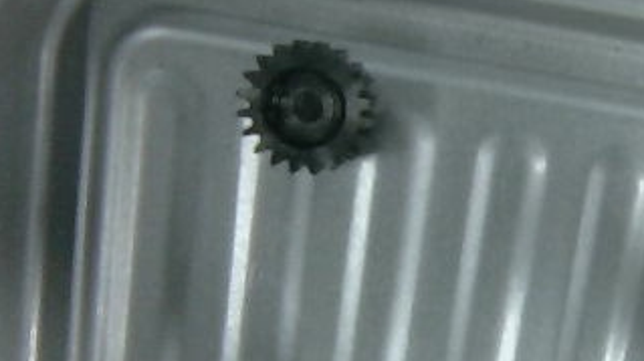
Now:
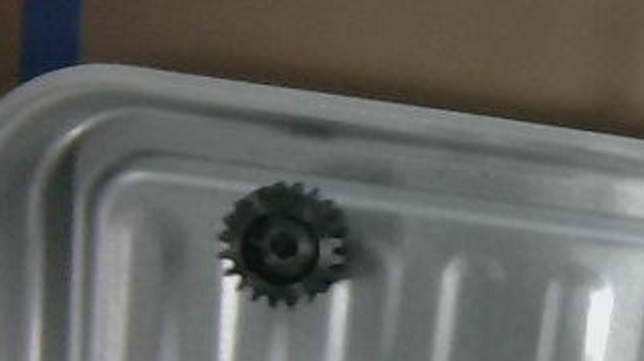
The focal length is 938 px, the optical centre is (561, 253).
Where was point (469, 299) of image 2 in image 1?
[505, 180]
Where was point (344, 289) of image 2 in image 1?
[371, 163]
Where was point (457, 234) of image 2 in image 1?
[494, 108]
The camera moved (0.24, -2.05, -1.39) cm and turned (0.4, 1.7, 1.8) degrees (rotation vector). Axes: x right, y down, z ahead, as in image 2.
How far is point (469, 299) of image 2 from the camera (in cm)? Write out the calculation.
In image 1: (505, 180)
Lens distortion: small
With the camera's turn undone = (505, 180) rotated by (-0.4, -1.7, -1.8) degrees = (475, 189)
Shift in y = 189 − 299 = -110 px
Pixels from centre = 189 − 253 = -64 px
Depth = (focal length × move down − pixels from centre × move ahead) ÷ shift = (938 × (-2.05) − (-64) × (-1.39)) ÷ (-110) = (-1922.9 − 88.96) ÷ (-110) = -2011.86 ÷ (-110) = 18.3 cm
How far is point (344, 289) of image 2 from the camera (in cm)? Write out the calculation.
In image 1: (371, 163)
Lens distortion: small
With the camera's turn undone = (371, 163) rotated by (-0.4, -1.7, -1.8) degrees = (339, 176)
Shift in y = 176 − 289 = -113 px
Pixels from centre = 176 − 253 = -77 px
Depth = (focal length × move down − pixels from centre × move ahead) ÷ shift = (938 × (-2.05) − (-77) × (-1.39)) ÷ (-113) = (-1922.9 − 107.03) ÷ (-113) = -2029.93 ÷ (-113) = 18.0 cm
